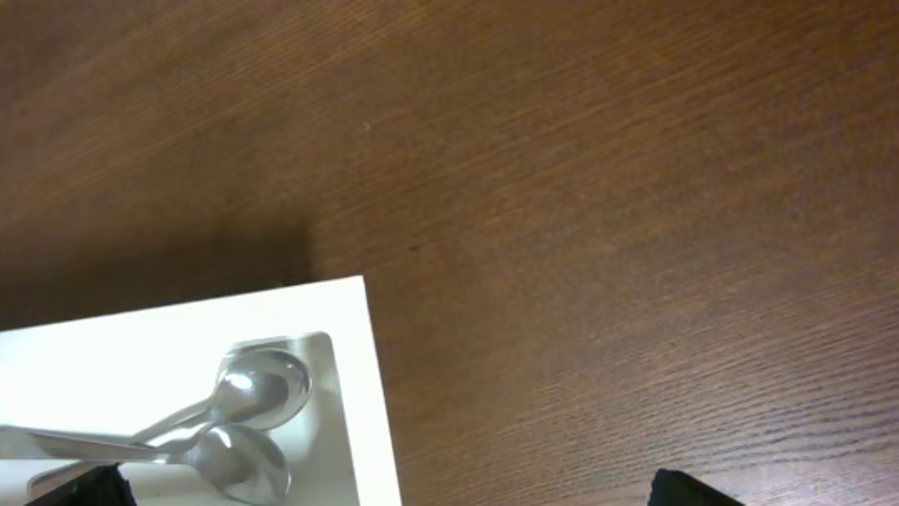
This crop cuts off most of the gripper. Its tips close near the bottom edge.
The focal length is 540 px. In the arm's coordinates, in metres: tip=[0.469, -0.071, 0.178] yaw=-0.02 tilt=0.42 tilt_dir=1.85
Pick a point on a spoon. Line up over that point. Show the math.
Spoon: at (234, 456)
Where the gripper would land: (432, 356)
Gap right in the image ≈ -0.099 m
Gap up in the image ≈ -0.052 m
Image right, in the arm's axes = (cos(yaw), sin(yaw)) = (cos(-0.02), sin(-0.02)) = (1.000, -0.020)
Image up, in the arm's axes = (-sin(yaw), cos(yaw)) = (0.020, 1.000)
Move = gap right × image right + gap up × image up = -0.099 × (1.000, -0.020) + (-0.052) × (0.020, 1.000) = (-0.100, -0.050) m
New position = tip + move = (0.469, -0.071) + (-0.100, -0.050) = (0.369, -0.121) m
Distance to move = √((-0.100)² + (-0.050)²) = 0.112 m
Already lined up (within 0.02 m)? 0.112 ≥ 0.02, so no
